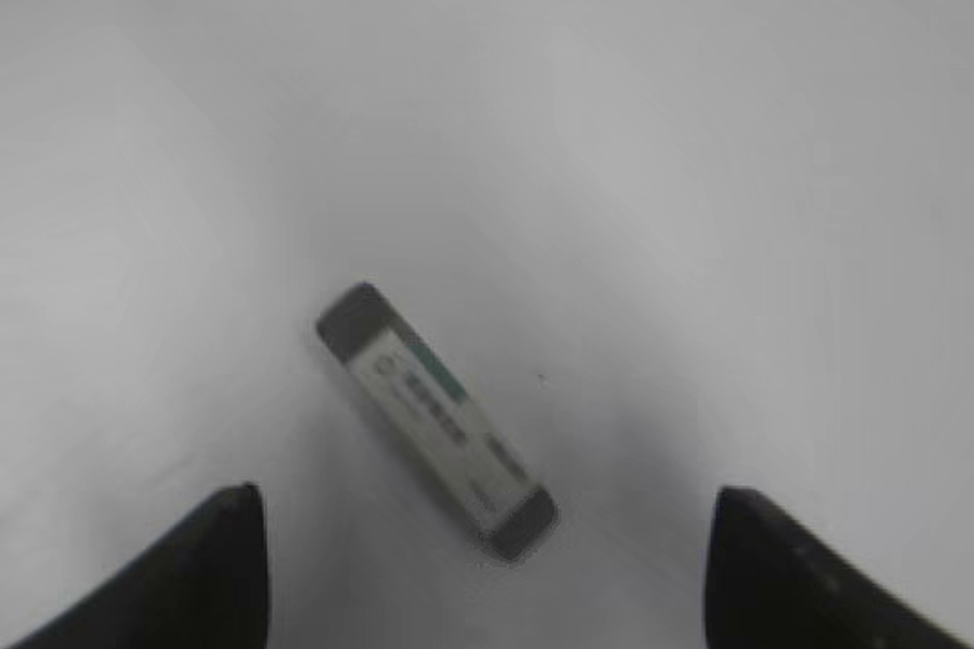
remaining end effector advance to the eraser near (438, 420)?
Approximately 0.063 m

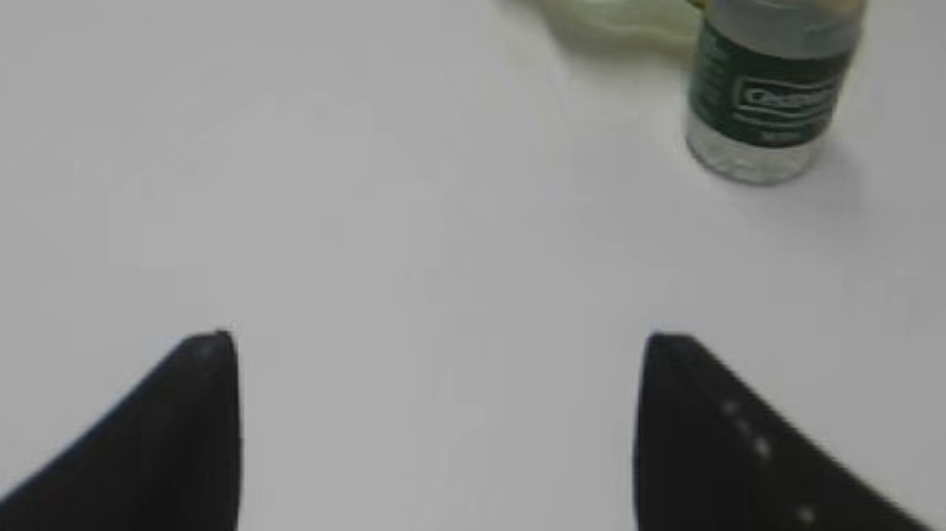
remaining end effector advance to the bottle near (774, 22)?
Approximately 0.305 m

